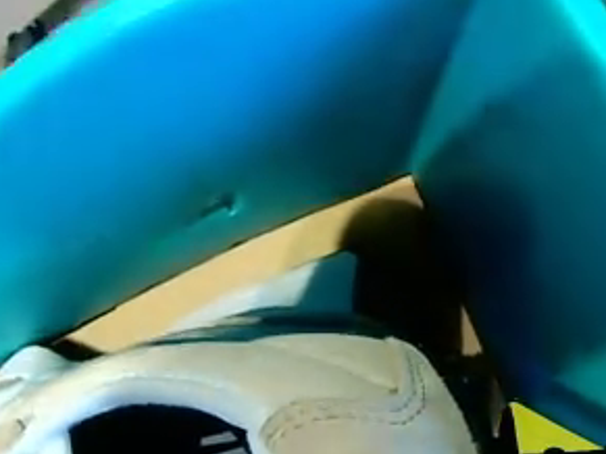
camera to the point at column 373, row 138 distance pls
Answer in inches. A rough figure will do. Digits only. 5
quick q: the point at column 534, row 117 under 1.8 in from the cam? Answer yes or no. no
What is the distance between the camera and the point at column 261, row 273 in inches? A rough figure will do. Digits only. 7
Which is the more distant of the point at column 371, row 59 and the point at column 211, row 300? point at column 211, row 300
